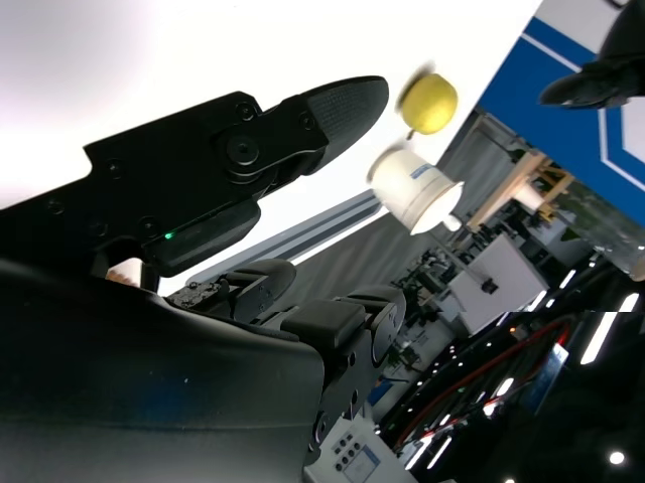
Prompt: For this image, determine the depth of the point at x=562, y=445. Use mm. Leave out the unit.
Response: 3626

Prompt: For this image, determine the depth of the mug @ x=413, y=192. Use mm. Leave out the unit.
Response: 565

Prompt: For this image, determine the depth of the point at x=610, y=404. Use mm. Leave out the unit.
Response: 3615

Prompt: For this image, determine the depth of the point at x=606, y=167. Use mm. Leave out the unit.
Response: 1023

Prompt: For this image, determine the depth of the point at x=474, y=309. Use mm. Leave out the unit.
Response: 1733

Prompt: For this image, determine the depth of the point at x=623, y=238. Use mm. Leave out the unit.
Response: 1445

